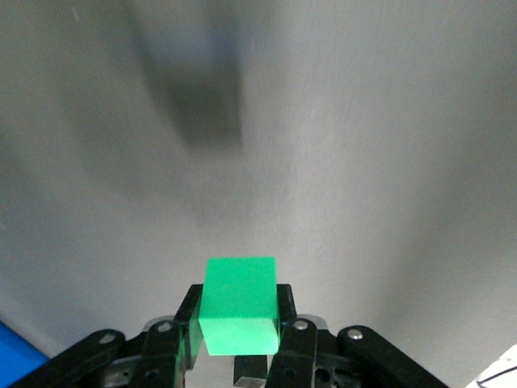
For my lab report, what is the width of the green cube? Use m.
0.034m
